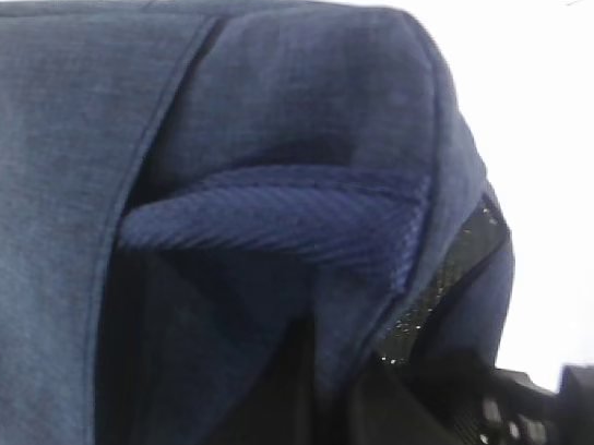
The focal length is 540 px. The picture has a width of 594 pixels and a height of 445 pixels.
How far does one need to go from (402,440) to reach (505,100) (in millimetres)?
430

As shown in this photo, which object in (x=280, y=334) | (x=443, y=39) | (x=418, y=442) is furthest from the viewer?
(x=443, y=39)

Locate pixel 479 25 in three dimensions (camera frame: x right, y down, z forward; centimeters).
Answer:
(14.8, -16.0, 43.3)

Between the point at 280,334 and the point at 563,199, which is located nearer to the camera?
the point at 280,334

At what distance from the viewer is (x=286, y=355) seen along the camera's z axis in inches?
3.90

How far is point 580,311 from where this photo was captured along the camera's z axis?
1.662ft

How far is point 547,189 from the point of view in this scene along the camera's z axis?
480 millimetres

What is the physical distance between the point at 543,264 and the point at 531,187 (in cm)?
7.1

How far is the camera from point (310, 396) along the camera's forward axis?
0.087 m

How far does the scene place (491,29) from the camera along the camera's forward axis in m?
0.439

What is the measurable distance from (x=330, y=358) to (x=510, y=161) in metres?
0.407

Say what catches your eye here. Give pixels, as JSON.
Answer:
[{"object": "fabric", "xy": [75, 136]}]

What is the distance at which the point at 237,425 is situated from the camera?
0.078m

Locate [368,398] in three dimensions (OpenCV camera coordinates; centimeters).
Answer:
(1.1, 2.8, 8.5)

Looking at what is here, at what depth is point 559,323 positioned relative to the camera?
1.609ft

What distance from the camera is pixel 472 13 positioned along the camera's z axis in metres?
0.428

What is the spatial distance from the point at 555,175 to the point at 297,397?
1.542 feet

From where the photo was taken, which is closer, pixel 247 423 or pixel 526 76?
pixel 247 423
